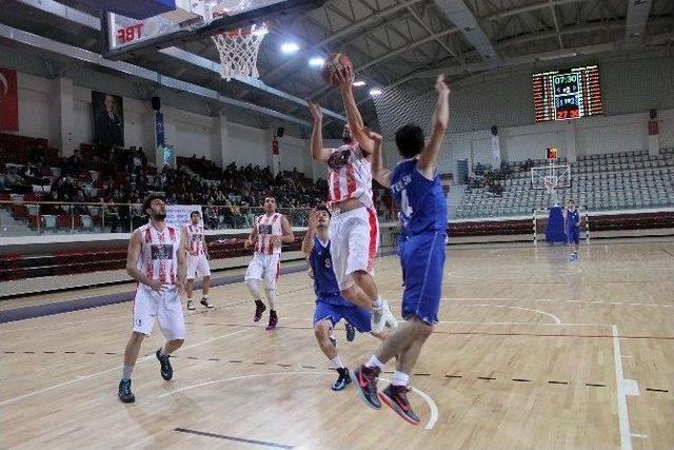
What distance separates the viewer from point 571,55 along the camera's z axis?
1135 inches

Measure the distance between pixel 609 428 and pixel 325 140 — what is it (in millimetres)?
33038

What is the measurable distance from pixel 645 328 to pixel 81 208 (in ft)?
45.3

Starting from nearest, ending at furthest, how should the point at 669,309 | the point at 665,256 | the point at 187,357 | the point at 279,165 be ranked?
the point at 187,357, the point at 669,309, the point at 665,256, the point at 279,165

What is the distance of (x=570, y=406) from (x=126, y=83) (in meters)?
23.5

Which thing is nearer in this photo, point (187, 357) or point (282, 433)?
point (282, 433)

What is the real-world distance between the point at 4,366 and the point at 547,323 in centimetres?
679

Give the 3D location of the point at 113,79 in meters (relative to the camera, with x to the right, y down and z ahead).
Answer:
(-9.35, -6.07, 23.12)

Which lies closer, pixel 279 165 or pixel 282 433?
pixel 282 433

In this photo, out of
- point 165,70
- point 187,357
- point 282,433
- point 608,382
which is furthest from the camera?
point 165,70

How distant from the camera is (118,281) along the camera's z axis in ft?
57.6

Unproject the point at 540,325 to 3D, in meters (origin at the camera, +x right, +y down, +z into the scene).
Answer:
(2.70, 1.33, 7.34)

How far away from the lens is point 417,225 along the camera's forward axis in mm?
3496

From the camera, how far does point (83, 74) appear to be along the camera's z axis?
2177 cm

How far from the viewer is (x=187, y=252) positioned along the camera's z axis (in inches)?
437

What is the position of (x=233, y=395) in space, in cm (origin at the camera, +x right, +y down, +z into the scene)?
(-90, 147, 478)

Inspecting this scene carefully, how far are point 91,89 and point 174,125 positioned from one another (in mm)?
4526

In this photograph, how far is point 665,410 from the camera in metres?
3.83

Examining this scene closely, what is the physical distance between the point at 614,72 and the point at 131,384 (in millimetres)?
32336

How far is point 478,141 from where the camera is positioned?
3366 centimetres

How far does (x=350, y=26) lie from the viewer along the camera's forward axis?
74.7 ft

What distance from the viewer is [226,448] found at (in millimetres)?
3557

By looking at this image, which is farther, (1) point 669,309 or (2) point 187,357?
(1) point 669,309
